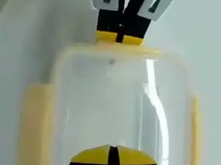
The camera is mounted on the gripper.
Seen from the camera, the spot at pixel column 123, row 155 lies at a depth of nine centimetres.
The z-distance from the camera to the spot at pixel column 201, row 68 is twenty-four centimetres.
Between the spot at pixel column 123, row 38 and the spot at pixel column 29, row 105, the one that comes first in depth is the spot at pixel column 123, row 38.
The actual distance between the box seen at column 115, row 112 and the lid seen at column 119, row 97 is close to two centimetres.
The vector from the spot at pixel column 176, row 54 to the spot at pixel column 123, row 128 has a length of fourteen centimetres.
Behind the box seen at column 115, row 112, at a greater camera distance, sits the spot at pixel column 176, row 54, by four centimetres.
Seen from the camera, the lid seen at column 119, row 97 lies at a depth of twenty-one centimetres.
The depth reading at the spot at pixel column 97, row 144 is nineteen centimetres.
